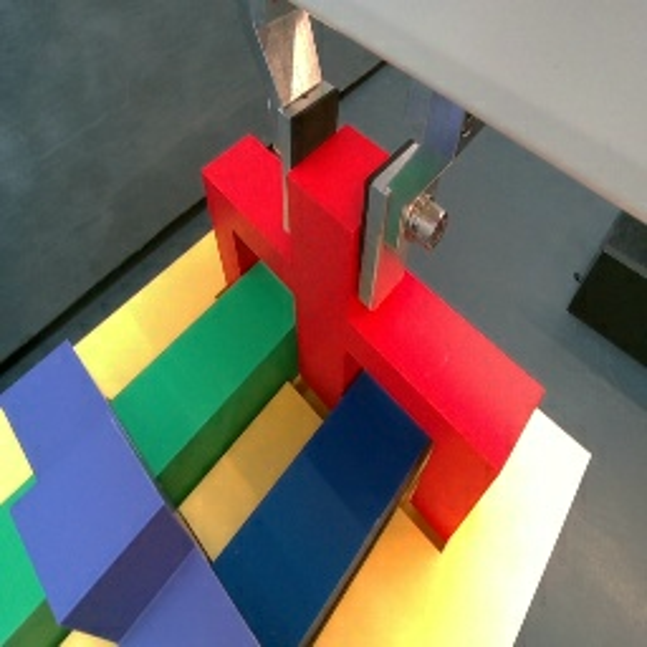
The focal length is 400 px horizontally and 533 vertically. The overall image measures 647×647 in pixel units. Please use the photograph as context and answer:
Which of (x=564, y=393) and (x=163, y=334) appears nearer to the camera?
(x=163, y=334)

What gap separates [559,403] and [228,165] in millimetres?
240

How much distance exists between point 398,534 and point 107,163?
0.941ft

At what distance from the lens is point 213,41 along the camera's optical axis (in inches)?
13.68

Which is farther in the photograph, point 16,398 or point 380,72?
point 380,72

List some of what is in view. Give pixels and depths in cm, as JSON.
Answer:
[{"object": "blue block", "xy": [329, 496], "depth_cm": 15.0}, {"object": "green block", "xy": [203, 380], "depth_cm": 17.8}, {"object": "yellow board", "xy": [542, 544], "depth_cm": 17.3}]

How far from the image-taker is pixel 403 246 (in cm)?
13.3

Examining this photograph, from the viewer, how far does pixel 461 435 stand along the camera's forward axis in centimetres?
13.2

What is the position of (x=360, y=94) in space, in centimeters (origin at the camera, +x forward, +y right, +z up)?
(44.0, 4.9, 19.4)

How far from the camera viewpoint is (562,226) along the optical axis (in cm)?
34.4

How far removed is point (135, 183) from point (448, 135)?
0.28 meters

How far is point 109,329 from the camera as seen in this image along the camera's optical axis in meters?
0.22

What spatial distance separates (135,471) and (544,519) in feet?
0.56

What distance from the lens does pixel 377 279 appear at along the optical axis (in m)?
0.13

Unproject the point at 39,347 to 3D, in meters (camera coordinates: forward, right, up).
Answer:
(0.285, -0.201, -0.012)

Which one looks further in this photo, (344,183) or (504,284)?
(504,284)

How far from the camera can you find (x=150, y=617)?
12.2 centimetres

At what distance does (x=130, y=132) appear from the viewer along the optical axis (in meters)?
0.31
